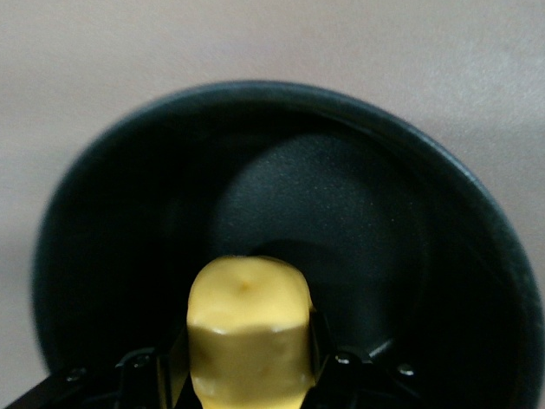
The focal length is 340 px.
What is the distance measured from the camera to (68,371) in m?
0.105

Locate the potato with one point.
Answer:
(247,334)

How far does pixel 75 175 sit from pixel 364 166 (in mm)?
132

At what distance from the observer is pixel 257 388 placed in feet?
0.443

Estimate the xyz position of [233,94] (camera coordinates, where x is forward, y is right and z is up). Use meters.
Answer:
(0.107, -0.012, 0.035)

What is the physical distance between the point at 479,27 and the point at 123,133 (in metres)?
0.159

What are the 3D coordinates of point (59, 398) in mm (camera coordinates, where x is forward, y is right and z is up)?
(95, -61, -56)

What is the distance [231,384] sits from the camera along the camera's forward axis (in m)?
0.134

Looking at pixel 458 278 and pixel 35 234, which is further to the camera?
pixel 35 234

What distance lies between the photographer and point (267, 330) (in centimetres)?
13.4

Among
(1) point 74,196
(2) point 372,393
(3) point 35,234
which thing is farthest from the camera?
(3) point 35,234

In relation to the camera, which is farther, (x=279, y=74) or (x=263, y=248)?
(x=263, y=248)

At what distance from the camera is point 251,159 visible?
18.7 centimetres

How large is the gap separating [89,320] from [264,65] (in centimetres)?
14.7

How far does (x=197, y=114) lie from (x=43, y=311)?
9.8 cm

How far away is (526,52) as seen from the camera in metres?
0.149

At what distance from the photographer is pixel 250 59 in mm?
172

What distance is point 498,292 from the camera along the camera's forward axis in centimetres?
12.4
